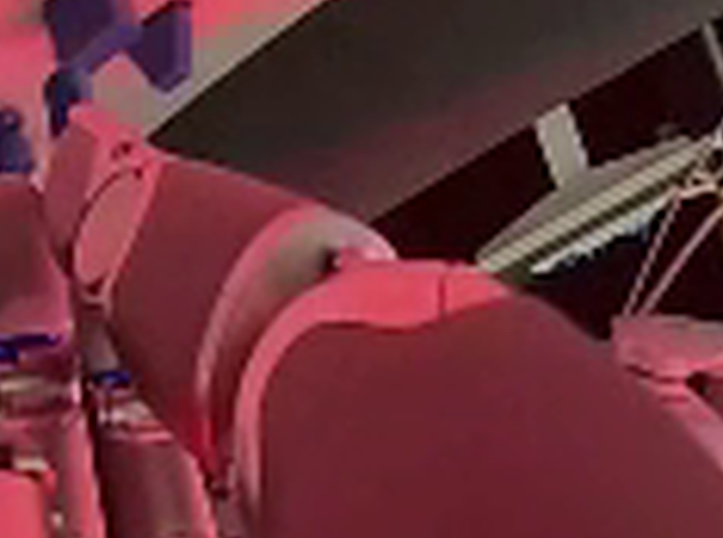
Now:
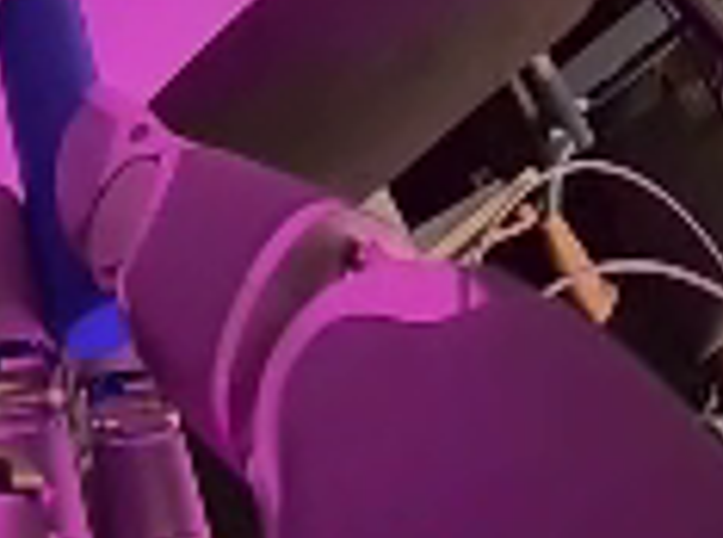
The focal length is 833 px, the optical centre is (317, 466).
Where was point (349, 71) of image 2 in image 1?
out of view
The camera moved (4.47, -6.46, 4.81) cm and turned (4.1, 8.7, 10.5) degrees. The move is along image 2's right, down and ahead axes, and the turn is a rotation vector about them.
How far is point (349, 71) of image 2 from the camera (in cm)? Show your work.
Match in image 1: out of view, so can't triangulate
Depth ≈ 33.9 cm
